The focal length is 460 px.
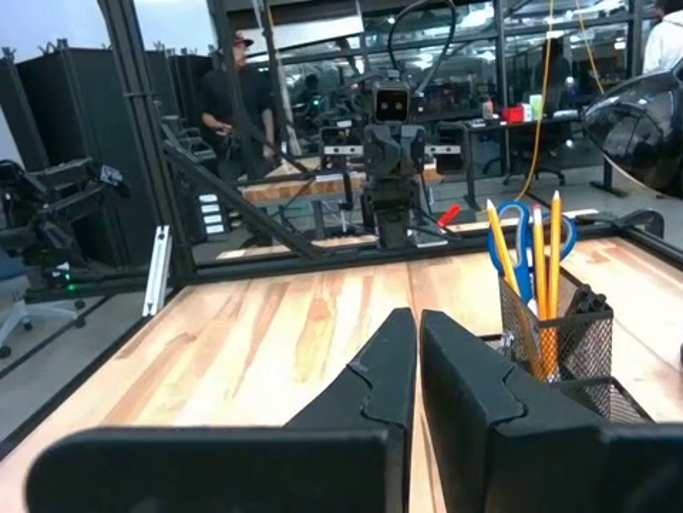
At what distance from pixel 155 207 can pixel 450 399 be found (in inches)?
29.74

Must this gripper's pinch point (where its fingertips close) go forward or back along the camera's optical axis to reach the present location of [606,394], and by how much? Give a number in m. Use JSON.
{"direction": "forward", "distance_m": 0.200}

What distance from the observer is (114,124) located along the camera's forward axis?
3509 mm

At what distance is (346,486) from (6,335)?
11.446ft

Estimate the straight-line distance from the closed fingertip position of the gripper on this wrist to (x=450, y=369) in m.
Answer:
0.030

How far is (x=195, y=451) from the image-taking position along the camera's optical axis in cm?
3.5

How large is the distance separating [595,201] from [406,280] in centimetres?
358.1

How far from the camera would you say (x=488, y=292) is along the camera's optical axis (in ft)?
1.950

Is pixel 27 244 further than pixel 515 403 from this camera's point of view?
Yes

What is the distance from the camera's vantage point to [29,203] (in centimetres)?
75.7

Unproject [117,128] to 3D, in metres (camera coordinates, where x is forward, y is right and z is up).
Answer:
(3.532, -1.645, 0.941)

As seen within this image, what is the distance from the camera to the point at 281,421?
407mm

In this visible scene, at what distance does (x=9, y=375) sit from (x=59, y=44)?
7.019 ft

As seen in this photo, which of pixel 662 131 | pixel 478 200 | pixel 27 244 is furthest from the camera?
pixel 478 200

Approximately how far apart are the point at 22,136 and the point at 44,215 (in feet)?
11.724

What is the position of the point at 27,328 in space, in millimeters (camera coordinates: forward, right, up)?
(3066, -1968, -453)

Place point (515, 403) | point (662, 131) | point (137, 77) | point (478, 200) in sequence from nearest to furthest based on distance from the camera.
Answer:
point (515, 403) < point (662, 131) < point (137, 77) < point (478, 200)

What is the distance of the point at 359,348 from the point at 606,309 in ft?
0.896

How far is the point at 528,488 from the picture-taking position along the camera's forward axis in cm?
5.1

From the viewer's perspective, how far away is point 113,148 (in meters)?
3.520

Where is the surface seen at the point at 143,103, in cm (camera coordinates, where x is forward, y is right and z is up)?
(70.8, -29.3, 22.8)

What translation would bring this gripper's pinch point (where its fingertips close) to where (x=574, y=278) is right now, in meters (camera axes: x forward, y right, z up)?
(0.249, 0.168, 0.000)

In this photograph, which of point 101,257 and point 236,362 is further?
point 101,257

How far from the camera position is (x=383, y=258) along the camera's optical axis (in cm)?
76.0

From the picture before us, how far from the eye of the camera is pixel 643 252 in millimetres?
636

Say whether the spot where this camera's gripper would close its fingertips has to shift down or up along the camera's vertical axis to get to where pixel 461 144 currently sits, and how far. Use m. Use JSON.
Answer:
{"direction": "up", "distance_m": 0.169}

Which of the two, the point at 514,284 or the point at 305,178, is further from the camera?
the point at 305,178
